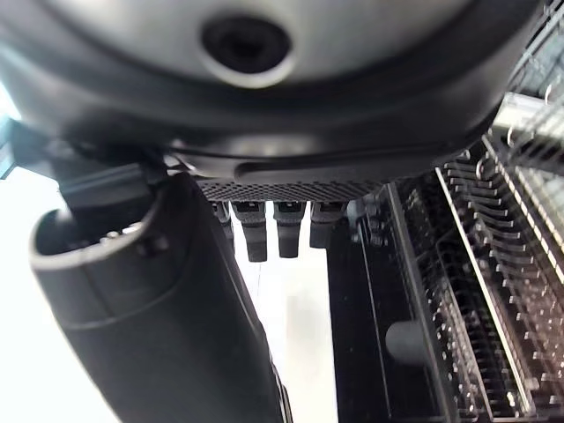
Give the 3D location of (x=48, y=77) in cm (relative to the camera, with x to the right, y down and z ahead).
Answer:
(-3.6, -2.2, 4.1)

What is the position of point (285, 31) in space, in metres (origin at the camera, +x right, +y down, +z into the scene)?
(0.001, -0.029, 0.040)

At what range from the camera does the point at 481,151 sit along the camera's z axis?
0.40 metres

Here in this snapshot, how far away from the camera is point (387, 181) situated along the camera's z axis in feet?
0.26

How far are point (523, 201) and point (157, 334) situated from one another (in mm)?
466

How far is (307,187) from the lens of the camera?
0.290ft

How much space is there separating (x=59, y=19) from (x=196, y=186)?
0.04 m

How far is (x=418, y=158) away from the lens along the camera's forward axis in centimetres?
6.0

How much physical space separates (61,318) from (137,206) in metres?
0.03

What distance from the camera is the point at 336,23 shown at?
0.130 ft

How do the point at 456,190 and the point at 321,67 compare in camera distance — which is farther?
the point at 456,190

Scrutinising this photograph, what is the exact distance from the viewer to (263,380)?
79 millimetres

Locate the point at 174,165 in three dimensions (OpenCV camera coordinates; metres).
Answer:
(-0.023, -0.012, 0.058)

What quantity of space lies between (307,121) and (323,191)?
0.142ft

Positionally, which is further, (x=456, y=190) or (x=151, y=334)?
(x=456, y=190)

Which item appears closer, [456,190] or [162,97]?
[162,97]

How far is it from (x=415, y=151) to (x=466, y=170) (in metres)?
0.41

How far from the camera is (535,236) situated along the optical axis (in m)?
0.34

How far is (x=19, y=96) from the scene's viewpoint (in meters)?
0.04

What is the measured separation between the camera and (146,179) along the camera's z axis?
2.07 inches
